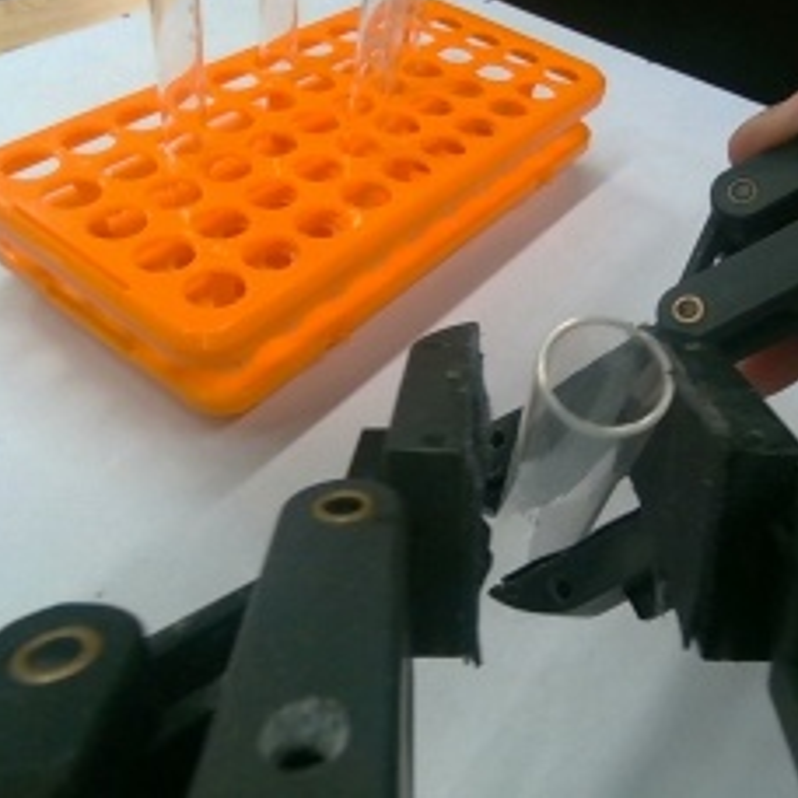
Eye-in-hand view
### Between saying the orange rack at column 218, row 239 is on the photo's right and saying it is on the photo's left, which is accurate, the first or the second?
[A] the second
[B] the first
[A] the second

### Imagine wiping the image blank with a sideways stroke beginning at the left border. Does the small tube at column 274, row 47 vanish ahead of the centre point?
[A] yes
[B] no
[A] yes

